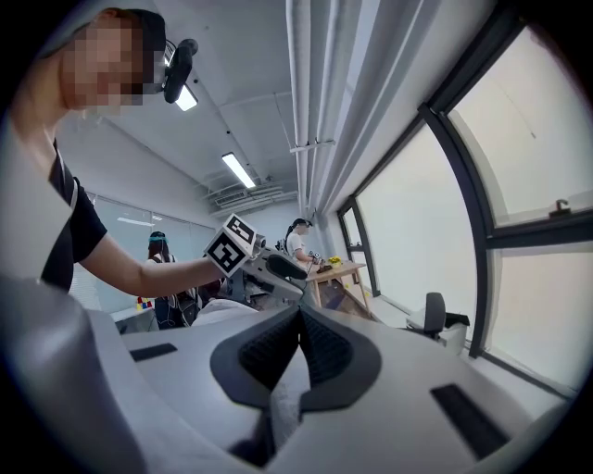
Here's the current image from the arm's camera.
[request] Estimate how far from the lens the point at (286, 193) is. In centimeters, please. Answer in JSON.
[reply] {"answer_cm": 367}
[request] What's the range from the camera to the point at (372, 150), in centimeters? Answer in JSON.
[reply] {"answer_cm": 101}
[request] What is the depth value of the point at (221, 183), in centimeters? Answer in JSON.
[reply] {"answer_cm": 336}
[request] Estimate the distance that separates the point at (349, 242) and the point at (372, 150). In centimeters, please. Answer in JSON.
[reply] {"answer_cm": 201}
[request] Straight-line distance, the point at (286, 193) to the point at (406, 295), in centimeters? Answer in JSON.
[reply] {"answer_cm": 337}
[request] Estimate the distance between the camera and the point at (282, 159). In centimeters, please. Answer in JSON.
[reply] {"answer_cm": 302}
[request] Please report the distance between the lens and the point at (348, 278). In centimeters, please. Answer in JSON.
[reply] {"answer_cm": 276}
